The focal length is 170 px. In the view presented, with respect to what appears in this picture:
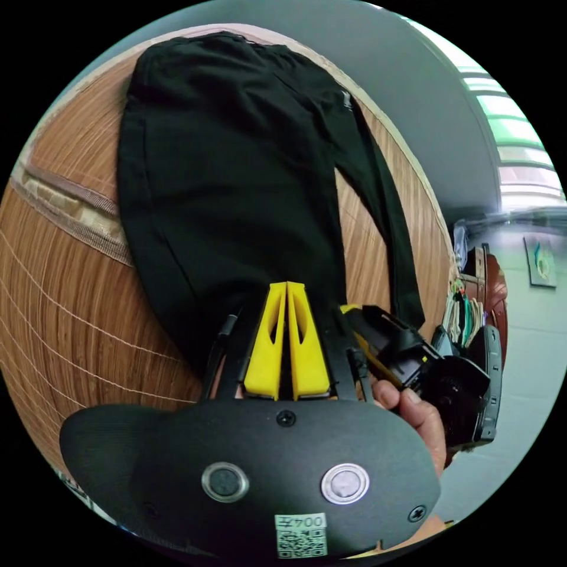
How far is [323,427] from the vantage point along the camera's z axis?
0.139 ft

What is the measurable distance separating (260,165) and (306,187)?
0.06m

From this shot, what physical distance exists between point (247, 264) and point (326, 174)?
0.546 ft

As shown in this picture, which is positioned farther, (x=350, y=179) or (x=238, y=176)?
(x=350, y=179)

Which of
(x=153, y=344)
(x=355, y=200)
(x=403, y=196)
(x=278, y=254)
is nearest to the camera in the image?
(x=153, y=344)

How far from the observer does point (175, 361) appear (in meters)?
0.14

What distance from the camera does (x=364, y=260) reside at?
0.876 feet

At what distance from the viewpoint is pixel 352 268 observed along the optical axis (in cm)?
25.2

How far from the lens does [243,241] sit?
0.16 metres

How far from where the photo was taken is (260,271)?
0.17 meters

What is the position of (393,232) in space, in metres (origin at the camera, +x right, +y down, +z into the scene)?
(0.224, -0.118, 0.293)

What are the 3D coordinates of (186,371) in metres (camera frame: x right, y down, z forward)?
(-0.104, 0.086, 0.142)

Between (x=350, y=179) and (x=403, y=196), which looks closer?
(x=350, y=179)

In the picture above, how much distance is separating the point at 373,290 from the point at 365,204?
16.0 cm

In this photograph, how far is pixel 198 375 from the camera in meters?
0.15

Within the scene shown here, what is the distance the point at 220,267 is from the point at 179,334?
0.248ft

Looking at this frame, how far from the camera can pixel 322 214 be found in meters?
0.20

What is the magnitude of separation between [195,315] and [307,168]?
21.8 centimetres

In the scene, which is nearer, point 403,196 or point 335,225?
point 335,225

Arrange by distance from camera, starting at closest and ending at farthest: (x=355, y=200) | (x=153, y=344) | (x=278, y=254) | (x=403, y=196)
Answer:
(x=153, y=344)
(x=278, y=254)
(x=355, y=200)
(x=403, y=196)

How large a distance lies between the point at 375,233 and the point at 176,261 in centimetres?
32.0

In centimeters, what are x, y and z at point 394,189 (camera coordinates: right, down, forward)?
(25.0, -23.0, 29.4)

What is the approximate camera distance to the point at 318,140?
0.18m
